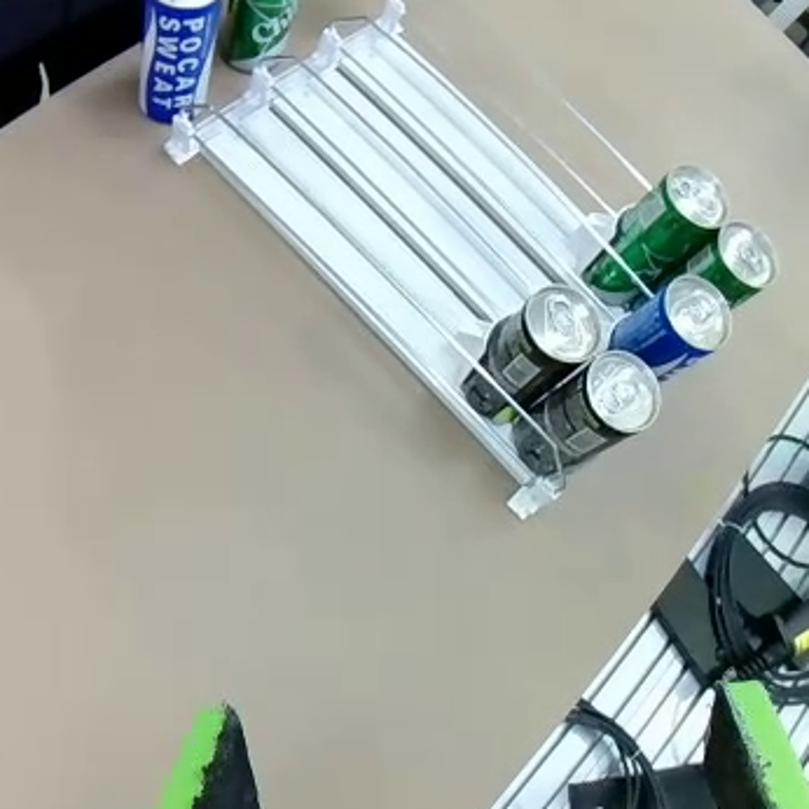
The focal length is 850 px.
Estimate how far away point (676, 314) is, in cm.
50.4
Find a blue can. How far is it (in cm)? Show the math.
Pixel: (683, 323)
Edge pixels: (651, 297), (695, 360)
Apparent size = √((695 - 651)² + (360 - 297)²) = 77 px
Actual size ≈ 4.9 cm
Distance = focal length × actual size / apparent size = 850 × 4.9 / 77 = 54.1 cm
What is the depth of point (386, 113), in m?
0.639
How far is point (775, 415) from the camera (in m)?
0.693
